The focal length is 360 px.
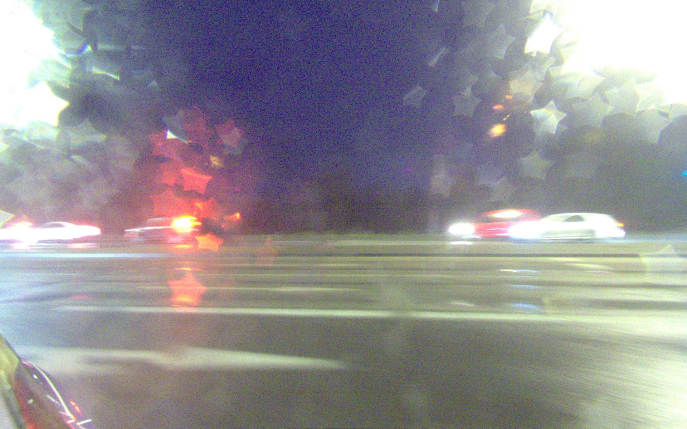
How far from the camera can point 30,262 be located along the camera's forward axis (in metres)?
11.6

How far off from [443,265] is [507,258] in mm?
2695

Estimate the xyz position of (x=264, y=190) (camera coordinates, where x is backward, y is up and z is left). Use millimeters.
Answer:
(-70679, 4428, 14490)

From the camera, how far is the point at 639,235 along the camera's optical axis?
23378mm

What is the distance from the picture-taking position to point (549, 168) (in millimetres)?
36420

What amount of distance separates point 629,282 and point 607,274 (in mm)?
827

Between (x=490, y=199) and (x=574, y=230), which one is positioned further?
(x=490, y=199)

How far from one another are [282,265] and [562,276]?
678 cm

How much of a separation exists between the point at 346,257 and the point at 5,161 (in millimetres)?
52673

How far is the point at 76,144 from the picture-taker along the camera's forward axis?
135 ft

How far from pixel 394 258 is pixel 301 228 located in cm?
2495

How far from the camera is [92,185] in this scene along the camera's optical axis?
139 feet

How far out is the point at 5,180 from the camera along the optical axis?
139 ft

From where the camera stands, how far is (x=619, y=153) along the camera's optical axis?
3252cm

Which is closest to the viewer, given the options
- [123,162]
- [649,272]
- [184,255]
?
[649,272]

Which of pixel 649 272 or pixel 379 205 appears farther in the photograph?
pixel 379 205

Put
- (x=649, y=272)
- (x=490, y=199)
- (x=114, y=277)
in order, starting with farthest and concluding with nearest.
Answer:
(x=490, y=199), (x=114, y=277), (x=649, y=272)

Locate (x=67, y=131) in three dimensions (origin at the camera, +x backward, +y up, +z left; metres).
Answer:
(-41.55, 9.30, 31.45)

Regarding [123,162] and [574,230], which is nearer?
[574,230]

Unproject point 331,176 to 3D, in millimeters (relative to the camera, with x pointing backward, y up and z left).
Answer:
(-41488, 4125, 811)

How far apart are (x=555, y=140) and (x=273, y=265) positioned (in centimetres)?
3723

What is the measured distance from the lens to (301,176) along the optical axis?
4225cm

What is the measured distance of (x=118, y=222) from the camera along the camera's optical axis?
39.7 meters
